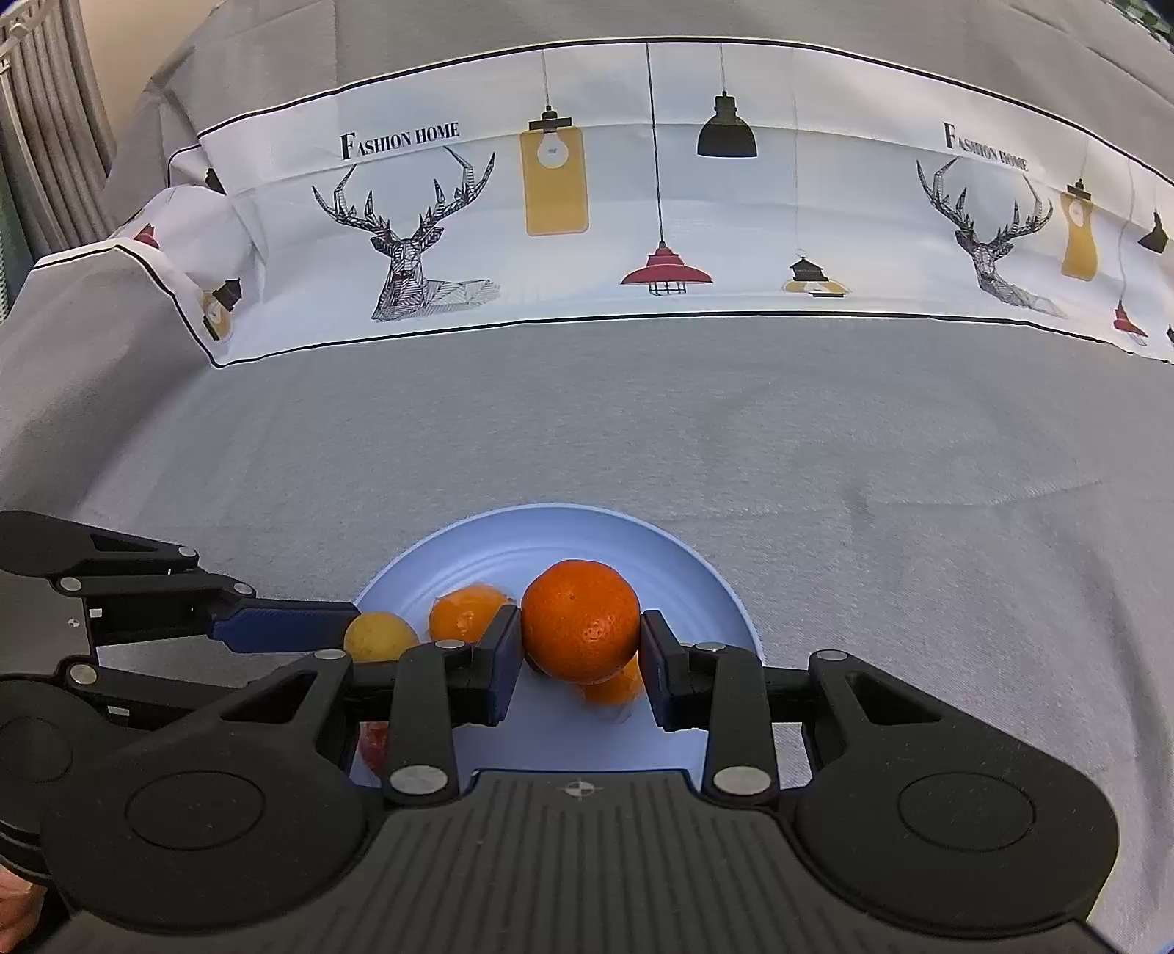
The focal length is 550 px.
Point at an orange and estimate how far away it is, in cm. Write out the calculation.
Pixel: (580, 621)
Edges: (575, 683), (585, 560)
Size in the image = √((585 - 575)² + (683 - 560)²) = 123 px
True size ≈ 3.3 cm
Distance from the camera = focal length · true size / size in the image = 550 · 3.3 / 123 = 14.8 cm
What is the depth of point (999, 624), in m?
0.219
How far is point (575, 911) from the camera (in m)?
0.037
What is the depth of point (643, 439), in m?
0.334
